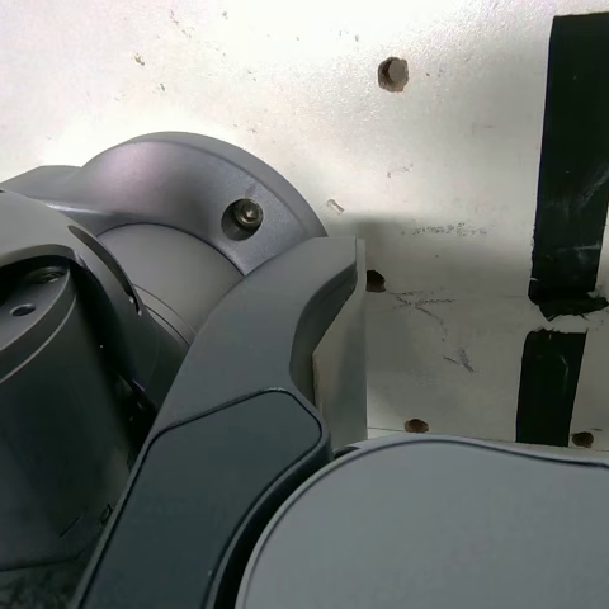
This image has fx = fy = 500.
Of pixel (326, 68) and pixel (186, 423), pixel (326, 68) is lower.
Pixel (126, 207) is 18 mm above the table.
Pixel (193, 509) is 110 mm above the table.
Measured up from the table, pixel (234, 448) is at 100 mm.
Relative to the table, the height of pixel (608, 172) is 0 mm.
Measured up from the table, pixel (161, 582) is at 118 mm.
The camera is 142 mm above the table.
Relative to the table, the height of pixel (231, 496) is 107 mm.
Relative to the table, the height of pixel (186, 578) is 117 mm.
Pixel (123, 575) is 119 mm above the table.
